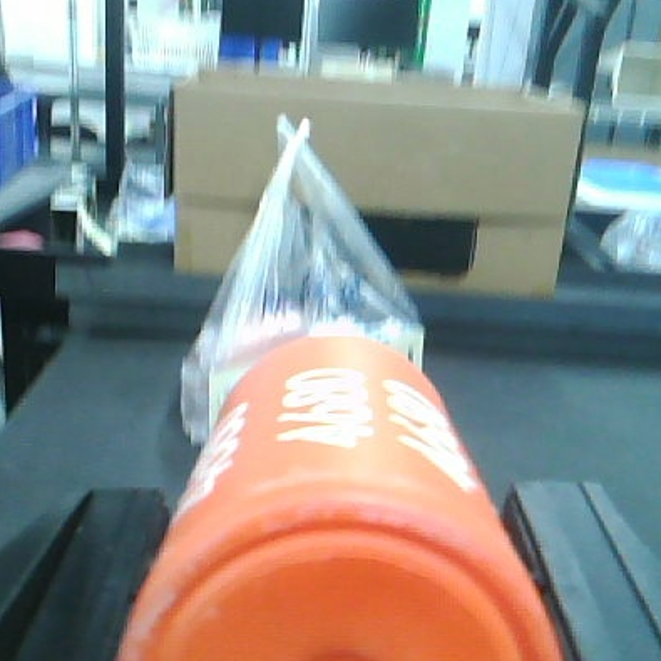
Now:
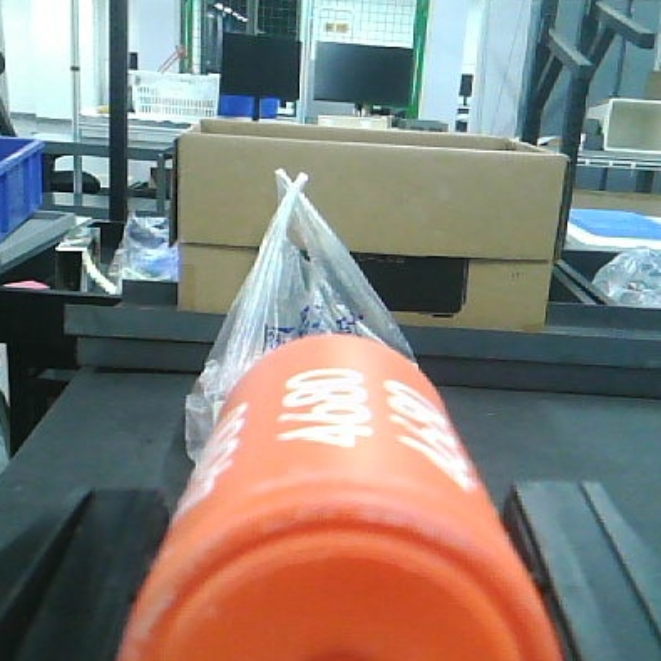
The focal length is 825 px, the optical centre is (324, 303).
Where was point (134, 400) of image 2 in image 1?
[129, 366]
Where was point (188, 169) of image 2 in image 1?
[184, 123]
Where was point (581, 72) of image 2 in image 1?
[595, 21]
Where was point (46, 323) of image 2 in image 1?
[37, 284]
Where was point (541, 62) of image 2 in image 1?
[553, 9]
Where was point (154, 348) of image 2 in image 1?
[150, 311]
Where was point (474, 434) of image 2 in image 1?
[480, 404]
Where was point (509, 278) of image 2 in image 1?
[521, 239]
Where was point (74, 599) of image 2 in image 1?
on the gripper
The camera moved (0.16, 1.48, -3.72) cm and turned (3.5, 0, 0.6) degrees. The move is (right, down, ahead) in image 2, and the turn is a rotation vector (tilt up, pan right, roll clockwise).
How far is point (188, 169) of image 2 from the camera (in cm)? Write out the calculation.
Same point in image 1: (184, 123)
Lens distortion: small
Without the rotation = (184, 123) rotated by (-3.5, 0, -0.6) degrees = (184, 177)
Shift in y = 177 − 169 = 8 px, too small to triangulate
Estimated depth ≈ 91.5 cm
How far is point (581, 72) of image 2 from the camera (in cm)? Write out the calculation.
Same point in image 1: (595, 21)
Lens distortion: small
Without the rotation = (595, 21) rotated by (-3.5, 0, -0.6) degrees = (587, 73)
Shift in x = 587 − 581 = 6 px, too small to triangulate
Estimated depth ≈ 160.7 cm
